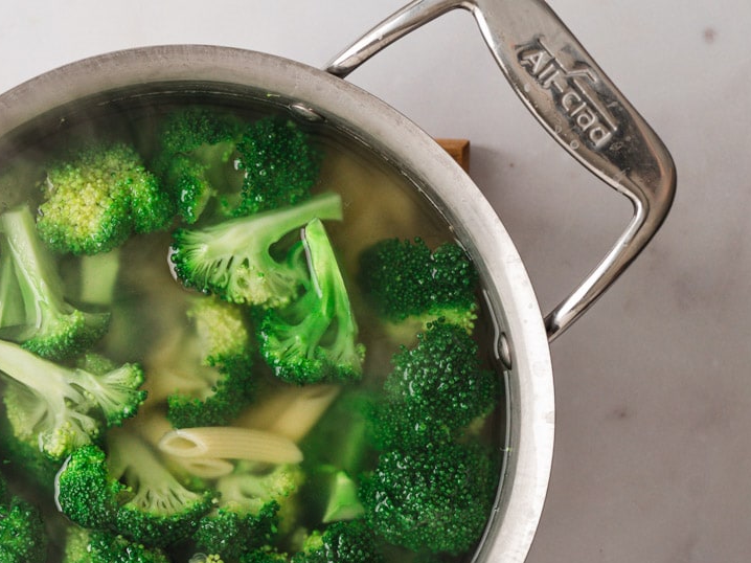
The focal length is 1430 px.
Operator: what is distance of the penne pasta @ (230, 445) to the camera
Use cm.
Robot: Around 50.6 centimeters
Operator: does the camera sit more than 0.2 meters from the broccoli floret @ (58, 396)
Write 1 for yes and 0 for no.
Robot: 1
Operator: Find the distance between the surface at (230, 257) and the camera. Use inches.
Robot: Around 19.8 inches
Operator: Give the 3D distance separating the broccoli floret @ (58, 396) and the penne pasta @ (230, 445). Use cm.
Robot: Around 6.3 centimeters
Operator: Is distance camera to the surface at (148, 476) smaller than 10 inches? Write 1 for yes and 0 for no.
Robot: 0
